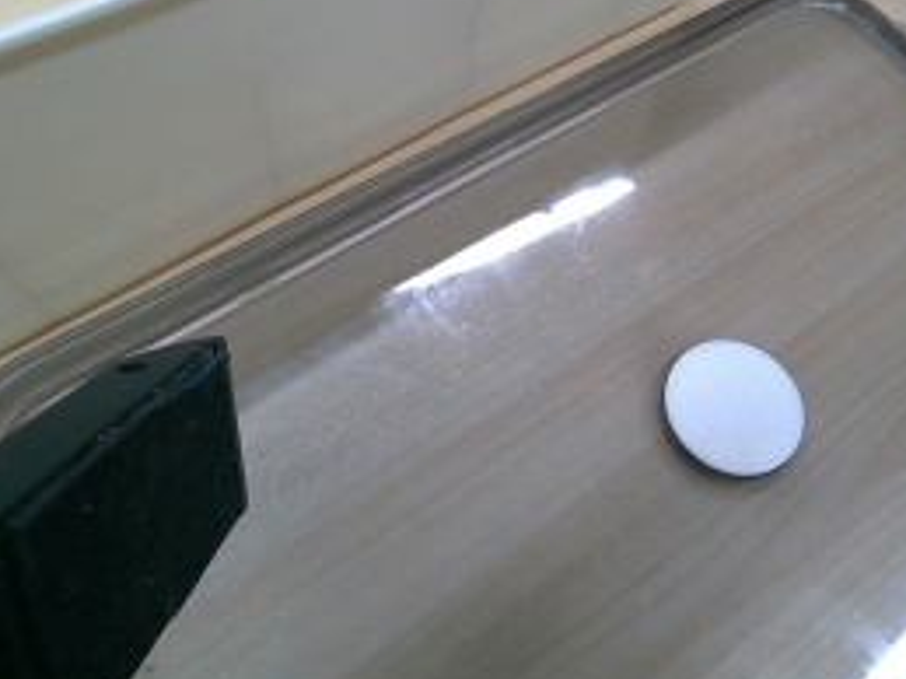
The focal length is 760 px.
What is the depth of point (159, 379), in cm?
7.7
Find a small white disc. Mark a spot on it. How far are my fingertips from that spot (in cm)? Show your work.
Where the fingertips would meet: pixel (627, 377), depth ≈ 11.2 cm
Small white disc: pixel (732, 397), depth ≈ 18.7 cm
Forward = object depth - fingertip depth = 18.7 - 11.2 = 7.5 cm
Right of the fingertips ≈ 3.3 cm
Down from the fingertips ≈ 0.6 cm
Distance = √(forward² + right² + down²) = √(7.5² + 3.3² + 0.6²) = 8.2 cm
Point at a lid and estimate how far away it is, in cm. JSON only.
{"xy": [505, 600], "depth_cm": 16.3}
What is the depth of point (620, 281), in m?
0.20
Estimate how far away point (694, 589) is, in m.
0.17
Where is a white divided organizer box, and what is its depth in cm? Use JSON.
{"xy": [89, 96], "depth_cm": 12.7}
